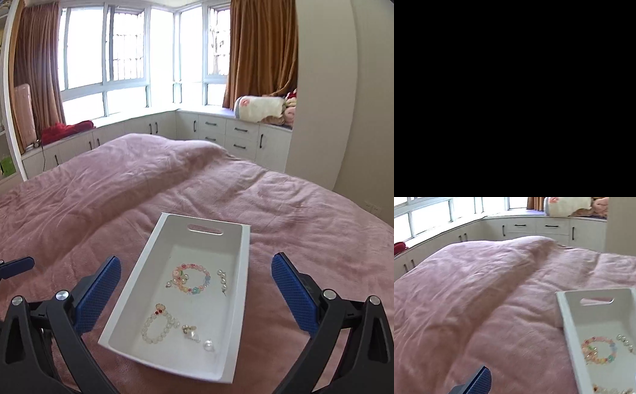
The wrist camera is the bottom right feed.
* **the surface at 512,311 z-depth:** 456 mm.
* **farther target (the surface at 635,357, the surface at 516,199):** The surface at 516,199.
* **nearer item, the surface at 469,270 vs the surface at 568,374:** The surface at 568,374.
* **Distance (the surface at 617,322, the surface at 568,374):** 196 mm.
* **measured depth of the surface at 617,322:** 394 mm.
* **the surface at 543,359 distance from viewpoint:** 339 mm.
